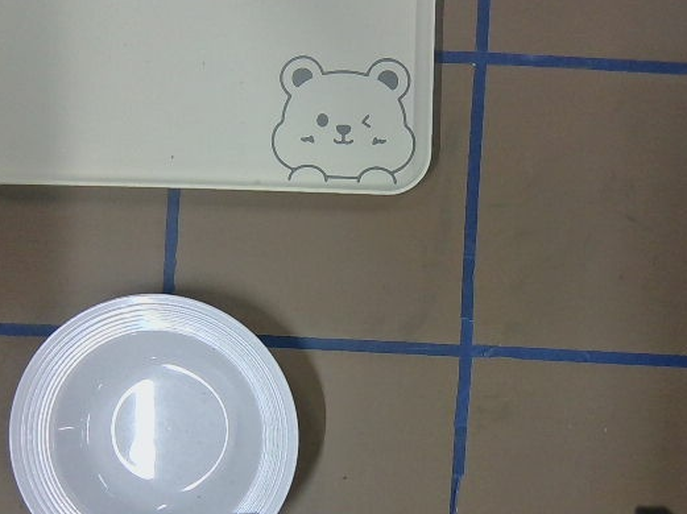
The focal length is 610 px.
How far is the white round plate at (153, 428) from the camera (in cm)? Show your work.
Actual span ≈ 22.2 cm
Edge pixels: (31, 510), (272, 358)
Apparent span = √((272 − 31)² + (510 − 358)²) = 285 px
Depth = focal length × actual span ÷ apparent span = 610 × 22.2 ÷ 285 = 47.5 cm
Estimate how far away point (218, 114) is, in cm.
49.7
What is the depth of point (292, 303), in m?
0.502
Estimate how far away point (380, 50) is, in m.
0.496
